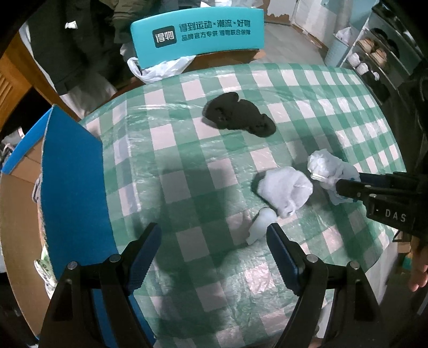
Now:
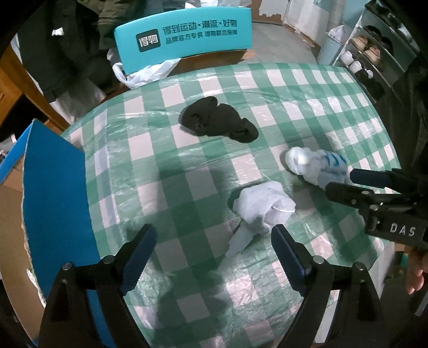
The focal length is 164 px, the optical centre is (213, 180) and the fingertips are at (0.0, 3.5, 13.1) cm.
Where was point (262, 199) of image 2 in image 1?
[281, 187]
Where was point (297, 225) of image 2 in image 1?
[310, 216]
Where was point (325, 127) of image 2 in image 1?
[334, 126]
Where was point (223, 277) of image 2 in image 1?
[241, 266]
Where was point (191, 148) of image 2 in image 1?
[213, 140]
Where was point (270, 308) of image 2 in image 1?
[285, 296]
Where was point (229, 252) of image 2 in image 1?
[248, 240]
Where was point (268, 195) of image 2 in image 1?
[286, 183]
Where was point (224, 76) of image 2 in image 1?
[241, 74]
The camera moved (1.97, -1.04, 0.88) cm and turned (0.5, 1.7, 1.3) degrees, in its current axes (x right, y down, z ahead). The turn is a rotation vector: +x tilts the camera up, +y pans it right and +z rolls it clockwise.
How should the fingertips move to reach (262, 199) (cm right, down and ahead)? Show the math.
In image 1: (281, 187)
Lens distortion: too large to triangulate
Depth ≈ 15.2 cm
Right of the camera ≈ 4.7 cm
Down from the camera ≈ 1.8 cm
From the fingertips = (right, down, depth) - fingertips = (4.7, 1.8, 15.2) - (0.0, 3.5, 13.1) = (4.7, -1.7, 2.1) cm
Would closing now pinch that exact spot? no
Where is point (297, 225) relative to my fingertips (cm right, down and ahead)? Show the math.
In image 1: (310, 216)
Lens distortion: too large to triangulate
Depth ≈ 18.6 cm
Right of the camera ≈ 10.8 cm
Down from the camera ≈ 5.8 cm
From the fingertips = (right, down, depth) - fingertips = (10.8, 5.8, 18.6) - (0.0, 3.5, 13.1) = (10.8, 2.3, 5.5) cm
Would closing now pinch that exact spot? no
